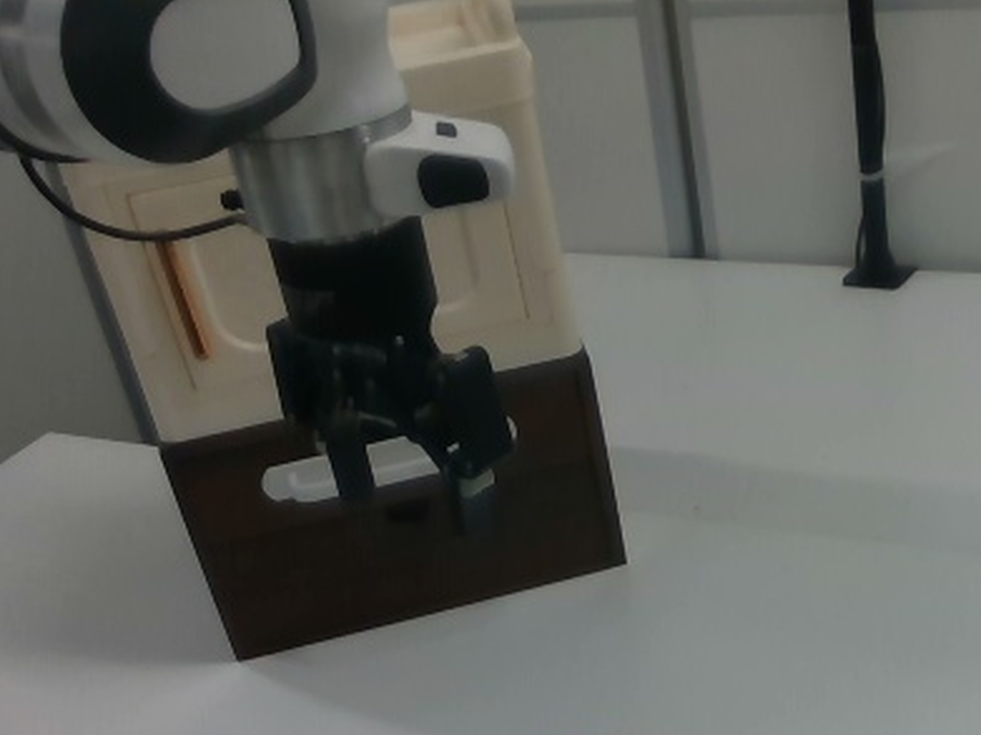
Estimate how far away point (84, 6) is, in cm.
58.7
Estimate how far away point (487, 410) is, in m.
0.764
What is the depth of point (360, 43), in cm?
68.6
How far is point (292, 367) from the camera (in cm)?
82.2
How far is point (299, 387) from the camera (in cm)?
83.1
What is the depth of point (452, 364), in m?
0.746
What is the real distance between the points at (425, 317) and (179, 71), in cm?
18.6
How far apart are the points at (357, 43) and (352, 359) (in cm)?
16.4
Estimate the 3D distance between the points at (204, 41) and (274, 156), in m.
0.088
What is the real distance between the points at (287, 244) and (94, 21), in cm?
17.4
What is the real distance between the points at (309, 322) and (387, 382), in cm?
4.9
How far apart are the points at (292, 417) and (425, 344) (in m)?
0.119
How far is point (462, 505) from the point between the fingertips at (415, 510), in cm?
5.3
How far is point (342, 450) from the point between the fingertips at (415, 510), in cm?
5.4
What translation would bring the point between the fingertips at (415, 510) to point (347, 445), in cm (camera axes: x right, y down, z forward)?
-3.9, -3.7, 0.7
